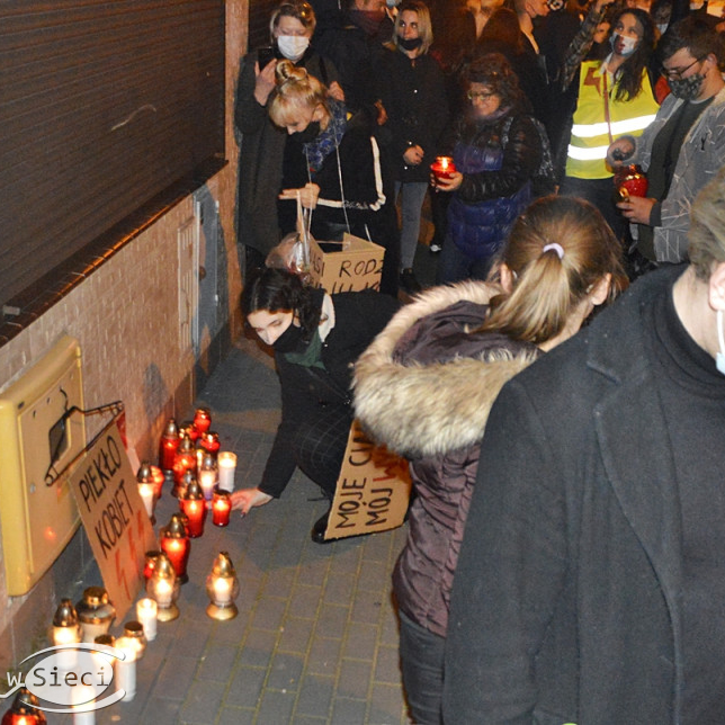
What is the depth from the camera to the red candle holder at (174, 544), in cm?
496.9
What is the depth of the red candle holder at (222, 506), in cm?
560.5
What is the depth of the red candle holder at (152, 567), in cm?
487.1
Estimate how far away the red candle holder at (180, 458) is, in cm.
575.8
